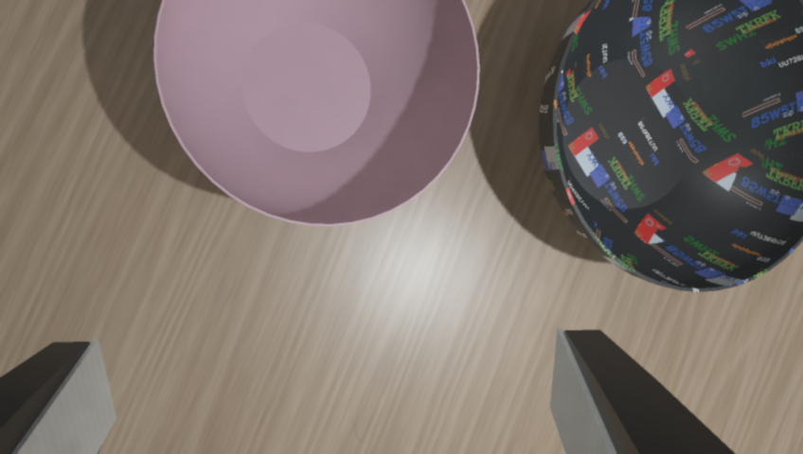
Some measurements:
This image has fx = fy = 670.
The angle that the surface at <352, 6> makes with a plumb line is 44 degrees.
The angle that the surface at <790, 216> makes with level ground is 77 degrees.
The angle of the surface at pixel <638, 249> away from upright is 37 degrees.
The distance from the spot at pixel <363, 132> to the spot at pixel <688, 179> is 0.22 m.
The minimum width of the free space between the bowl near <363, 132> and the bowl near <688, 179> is 0.04 m.
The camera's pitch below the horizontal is 75 degrees.
